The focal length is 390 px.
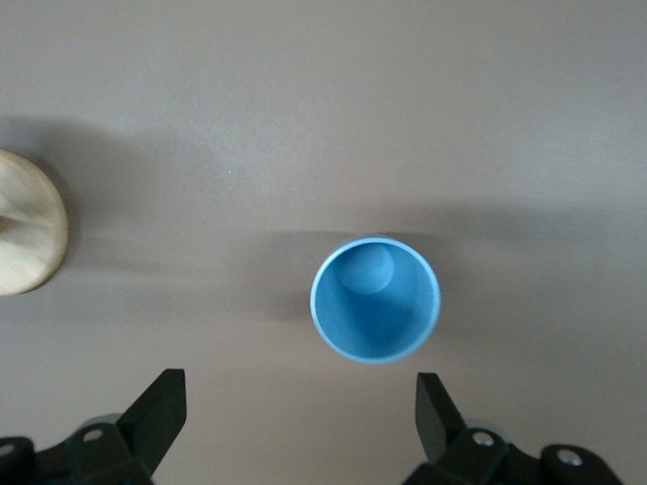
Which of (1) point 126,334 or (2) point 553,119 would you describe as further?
(1) point 126,334

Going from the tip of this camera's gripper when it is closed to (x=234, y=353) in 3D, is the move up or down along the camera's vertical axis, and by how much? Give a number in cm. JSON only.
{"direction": "down", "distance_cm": 3.5}

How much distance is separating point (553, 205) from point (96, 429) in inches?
13.60

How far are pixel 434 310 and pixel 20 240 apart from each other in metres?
0.348

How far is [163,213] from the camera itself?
0.341 metres

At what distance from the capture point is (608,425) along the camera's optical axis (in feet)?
1.167

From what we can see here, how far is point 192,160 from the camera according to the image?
33.2cm

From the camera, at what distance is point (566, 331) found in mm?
343

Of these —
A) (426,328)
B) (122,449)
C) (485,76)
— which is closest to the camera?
(122,449)

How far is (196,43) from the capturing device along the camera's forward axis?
0.317 m

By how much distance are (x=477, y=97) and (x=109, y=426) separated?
1.063 ft

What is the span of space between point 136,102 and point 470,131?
0.913 ft

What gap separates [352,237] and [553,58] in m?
0.214

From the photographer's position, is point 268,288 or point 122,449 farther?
point 268,288

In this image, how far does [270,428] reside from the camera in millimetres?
370

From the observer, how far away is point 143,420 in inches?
4.63

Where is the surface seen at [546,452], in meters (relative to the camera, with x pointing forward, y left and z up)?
(0.100, -0.056, -0.053)

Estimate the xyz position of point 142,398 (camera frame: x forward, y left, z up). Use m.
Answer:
(0.128, 0.061, -0.050)

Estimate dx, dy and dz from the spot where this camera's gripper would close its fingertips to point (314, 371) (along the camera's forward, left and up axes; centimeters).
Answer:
(19.5, 0.0, -5.2)

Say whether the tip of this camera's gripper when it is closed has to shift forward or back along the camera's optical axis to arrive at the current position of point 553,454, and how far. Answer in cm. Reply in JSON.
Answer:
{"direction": "back", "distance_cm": 6.4}

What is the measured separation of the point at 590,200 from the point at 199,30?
13.82 inches

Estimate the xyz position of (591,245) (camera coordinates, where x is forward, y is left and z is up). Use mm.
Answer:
(330, -225, 2)

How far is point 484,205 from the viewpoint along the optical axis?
0.328m

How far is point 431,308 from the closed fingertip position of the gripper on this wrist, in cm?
11.7

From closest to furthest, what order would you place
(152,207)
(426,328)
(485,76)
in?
(426,328)
(485,76)
(152,207)

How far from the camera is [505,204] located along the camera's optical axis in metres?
0.327

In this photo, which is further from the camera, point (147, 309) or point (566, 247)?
point (147, 309)
